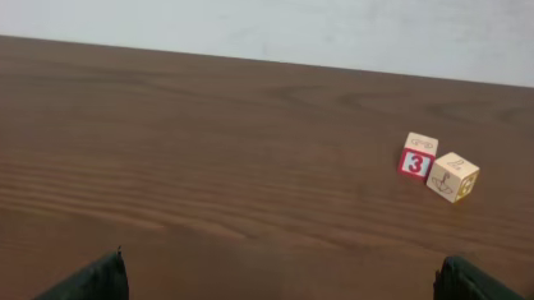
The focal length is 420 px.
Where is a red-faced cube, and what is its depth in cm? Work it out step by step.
Pixel: (420, 146)
Edges: (412, 175), (425, 136)
Size in pixels = √((425 - 412)² + (175 - 136)²) = 41 px
Real size ≈ 4.0 cm
Depth = focal length × real size / size in pixels = 420 × 4.0 / 41 = 41.0 cm
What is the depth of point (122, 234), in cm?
31.8
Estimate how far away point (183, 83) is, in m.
0.539
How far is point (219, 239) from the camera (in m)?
0.321
